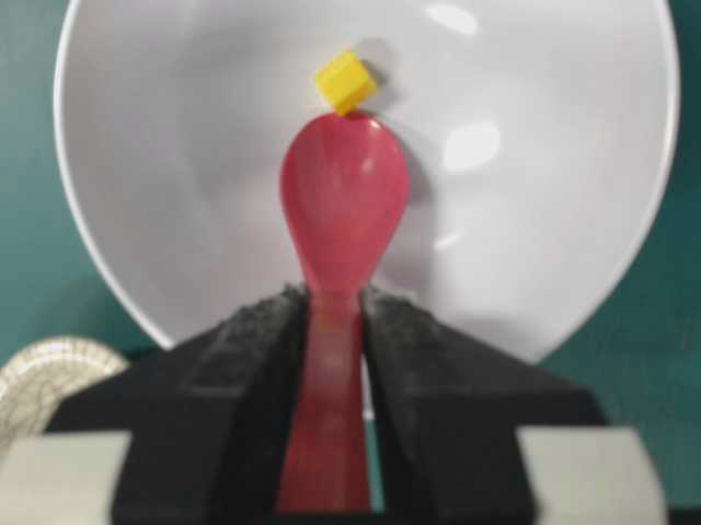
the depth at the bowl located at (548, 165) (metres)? 0.205 m
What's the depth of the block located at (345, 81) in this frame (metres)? 0.213 m
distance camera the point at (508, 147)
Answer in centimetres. 21.7 cm
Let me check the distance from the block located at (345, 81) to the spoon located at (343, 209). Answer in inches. 1.7 in
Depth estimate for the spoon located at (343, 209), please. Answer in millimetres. 196 mm
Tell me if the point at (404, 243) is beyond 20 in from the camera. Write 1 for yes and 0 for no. 0
